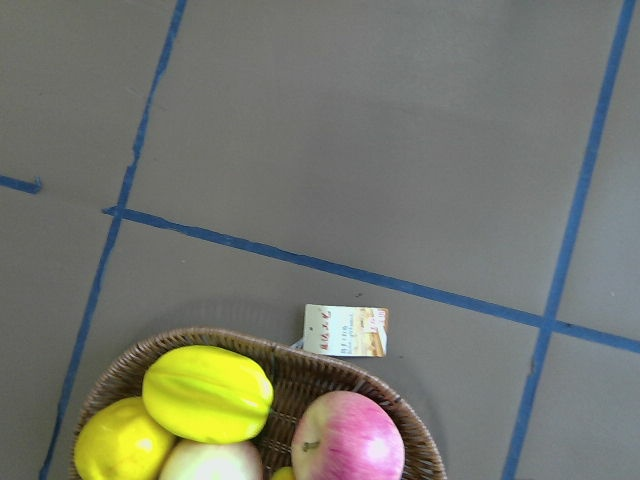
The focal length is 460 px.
Depth estimate for the spot at (125, 401), please. Use inches. Just the number.
14.8
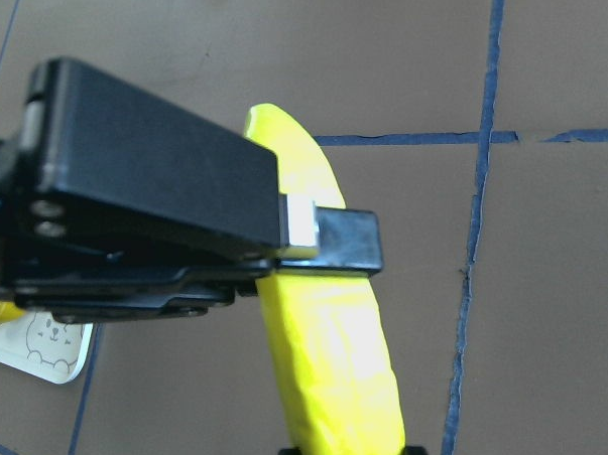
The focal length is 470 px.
Depth estimate for the spot at (553, 256), please. Use inches. Just the number.
13.1
